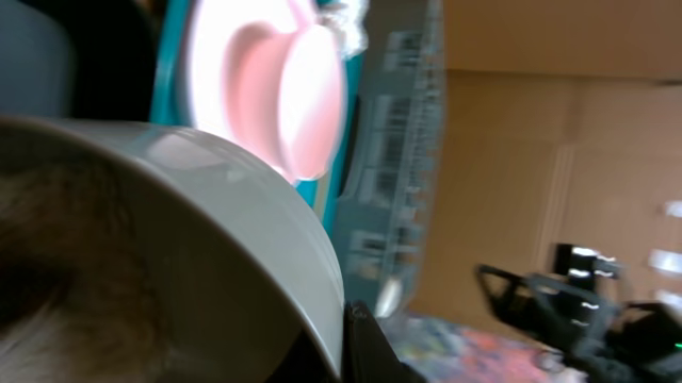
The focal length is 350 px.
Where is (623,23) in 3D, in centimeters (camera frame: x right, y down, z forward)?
(59.5, -35.7, 72.4)

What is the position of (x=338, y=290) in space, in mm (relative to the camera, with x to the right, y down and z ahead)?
(-1, 25, 90)

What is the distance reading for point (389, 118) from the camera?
1.558ft

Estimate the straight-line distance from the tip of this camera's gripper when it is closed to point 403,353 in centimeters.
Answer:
111.3

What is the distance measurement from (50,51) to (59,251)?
0.088 metres

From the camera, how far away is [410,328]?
108.3 centimetres

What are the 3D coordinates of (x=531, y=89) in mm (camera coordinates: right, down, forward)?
(571, -311, 1039)

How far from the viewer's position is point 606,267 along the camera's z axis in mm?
413

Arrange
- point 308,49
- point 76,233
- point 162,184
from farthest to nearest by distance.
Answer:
point 308,49 > point 76,233 > point 162,184

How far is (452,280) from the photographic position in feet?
3.467

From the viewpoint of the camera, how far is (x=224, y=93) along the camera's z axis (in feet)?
0.772

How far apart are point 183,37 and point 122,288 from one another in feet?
0.426

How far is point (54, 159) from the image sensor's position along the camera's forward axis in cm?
9.4

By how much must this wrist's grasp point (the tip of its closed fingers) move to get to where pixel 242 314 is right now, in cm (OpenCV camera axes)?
(-3.4, 0.9, 2.5)

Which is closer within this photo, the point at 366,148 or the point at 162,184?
the point at 162,184

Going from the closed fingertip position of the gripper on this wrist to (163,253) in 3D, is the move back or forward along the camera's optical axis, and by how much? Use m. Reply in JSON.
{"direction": "forward", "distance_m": 0.025}

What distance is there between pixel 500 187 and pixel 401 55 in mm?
711

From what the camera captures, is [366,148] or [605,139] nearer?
[366,148]

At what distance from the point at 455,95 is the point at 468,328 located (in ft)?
2.370

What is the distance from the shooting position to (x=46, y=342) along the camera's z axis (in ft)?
0.364

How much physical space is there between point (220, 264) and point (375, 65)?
42.8cm

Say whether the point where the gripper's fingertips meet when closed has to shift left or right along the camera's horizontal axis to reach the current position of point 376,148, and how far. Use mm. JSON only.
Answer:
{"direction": "right", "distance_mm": 48}

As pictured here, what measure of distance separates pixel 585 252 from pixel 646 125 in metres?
0.796

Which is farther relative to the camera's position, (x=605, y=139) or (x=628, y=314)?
(x=605, y=139)

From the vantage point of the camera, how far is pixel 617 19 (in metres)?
0.715

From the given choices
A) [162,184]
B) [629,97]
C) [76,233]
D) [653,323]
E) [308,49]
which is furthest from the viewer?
[629,97]

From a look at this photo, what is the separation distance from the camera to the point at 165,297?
125 mm
